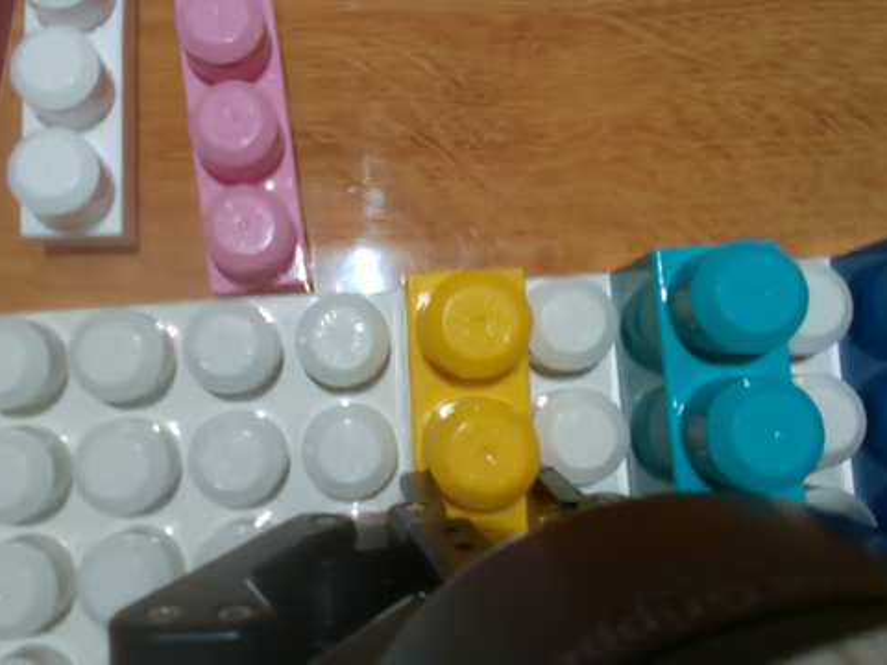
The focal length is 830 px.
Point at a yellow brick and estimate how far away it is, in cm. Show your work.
Position in the image: (470, 320)
Opposite edges: (413, 408), (529, 401)
Size in the image = √((529 - 413)² + (408 - 401)²) = 116 px
Actual size ≈ 2.8 cm
Depth = focal length × actual size / size in the image = 830 × 2.8 / 116 = 20.0 cm
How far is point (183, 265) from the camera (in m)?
0.28
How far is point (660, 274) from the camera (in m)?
0.21
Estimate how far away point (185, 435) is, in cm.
24.1
